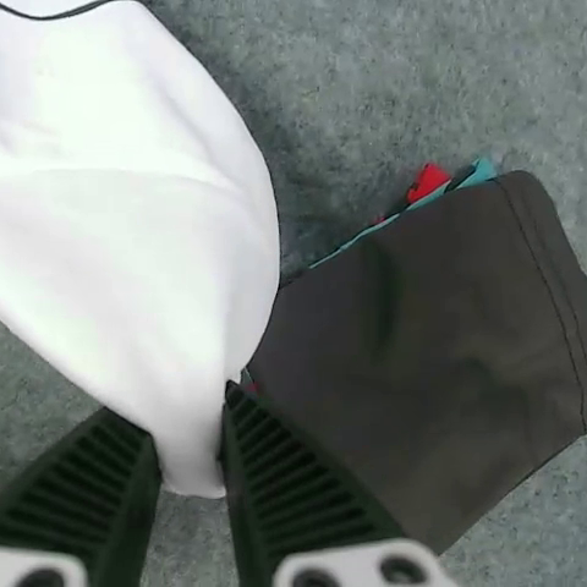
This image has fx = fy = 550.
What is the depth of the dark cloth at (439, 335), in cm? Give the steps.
Physical size ≈ 14.9 cm
Opposite edges: (361, 240), (543, 462)
Size in pixels = √((543 - 361)² + (462 - 240)²) = 287 px
Depth = focal length · physical size / size in pixels = 550 · 14.9 / 287 = 28.6 cm
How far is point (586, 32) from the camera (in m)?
0.34
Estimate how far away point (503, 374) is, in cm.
28.0
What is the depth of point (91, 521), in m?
0.09
